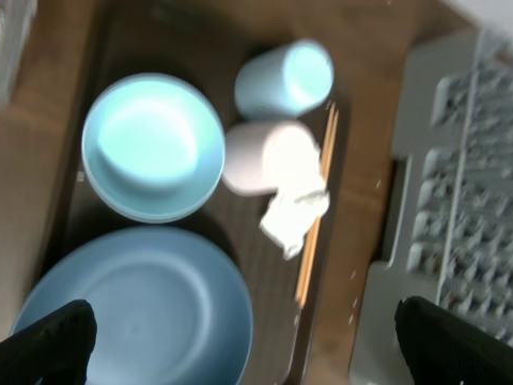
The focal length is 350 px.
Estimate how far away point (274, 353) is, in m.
0.407
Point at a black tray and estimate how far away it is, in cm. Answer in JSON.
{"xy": [155, 36], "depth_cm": 33.5}
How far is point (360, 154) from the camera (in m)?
0.462
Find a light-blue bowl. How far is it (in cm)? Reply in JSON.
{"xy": [153, 145], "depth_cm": 33.5}
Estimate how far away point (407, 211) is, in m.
0.443
